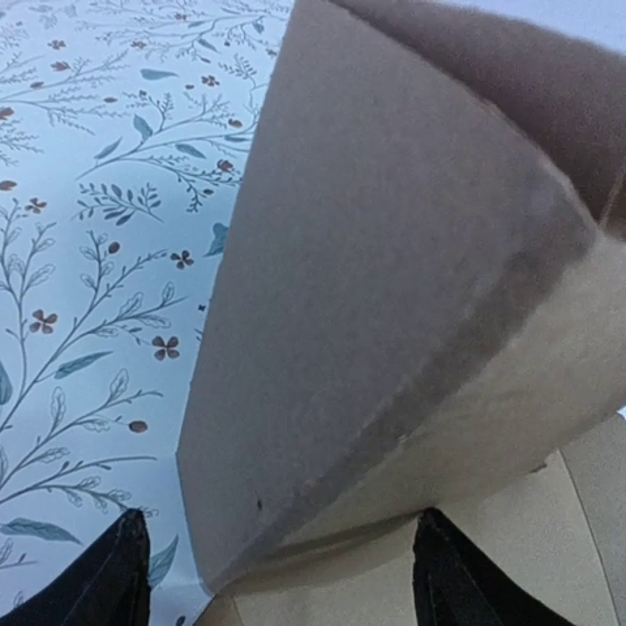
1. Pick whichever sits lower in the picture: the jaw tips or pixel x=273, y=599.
pixel x=273, y=599
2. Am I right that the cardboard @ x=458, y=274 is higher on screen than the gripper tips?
yes
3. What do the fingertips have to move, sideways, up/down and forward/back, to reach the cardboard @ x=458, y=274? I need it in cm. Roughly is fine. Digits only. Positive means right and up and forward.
(2, 7, -3)
